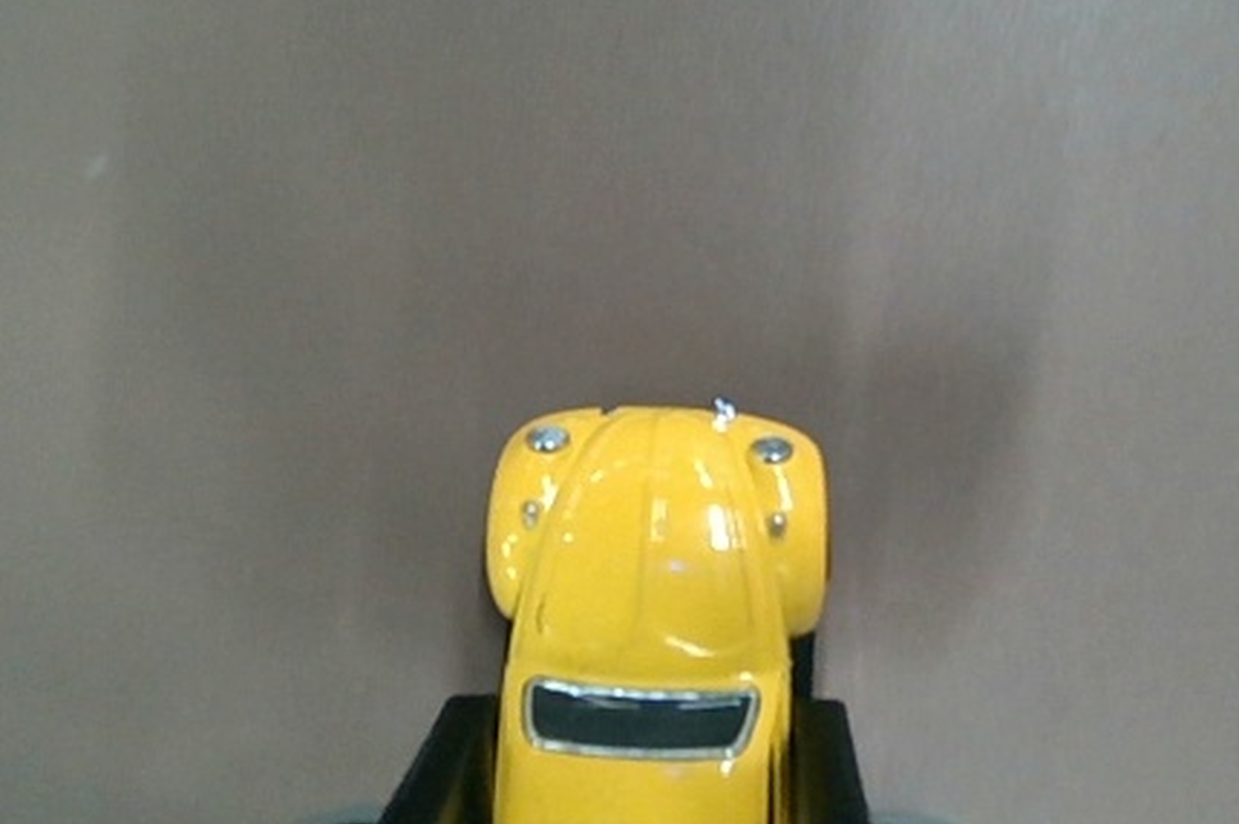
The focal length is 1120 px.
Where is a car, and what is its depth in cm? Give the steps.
Position in the image: (646, 730)
Edge pixels: (499, 719), (787, 725)
Span in pixels = √((787 − 499)² + (725 − 719)²) = 288 px
Real span ≈ 3.6 cm
Depth = focal length × real span / span in pixels = 1120 × 3.6 / 288 = 14.0 cm
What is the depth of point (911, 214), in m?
0.169
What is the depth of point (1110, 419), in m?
0.169
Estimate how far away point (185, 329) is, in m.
0.171
